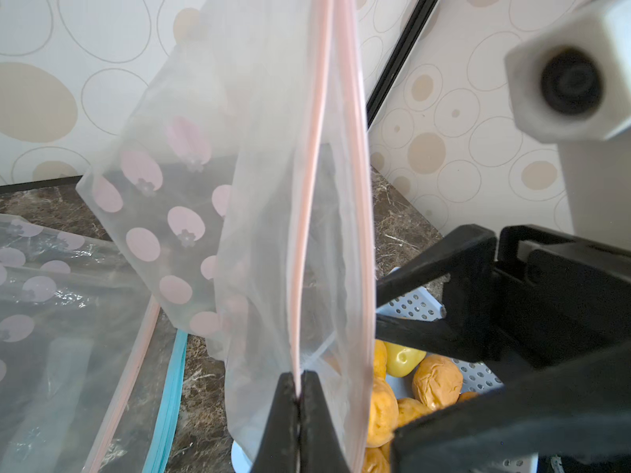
pixel (202, 371) vs the spare bags at pixel (24, 327) farther = pixel (202, 371)
camera depth of pixel (455, 64) (inches) = 26
farther from lens, pixel (21, 198) or pixel (559, 299) = pixel (21, 198)
distance camera to pixel (484, 287) (inches) = 5
front-most of pixel (587, 120), pixel (92, 252) = pixel (587, 120)
Euclidean pixel (559, 299)–the spare bags at pixel (24, 327) (inches) = 15
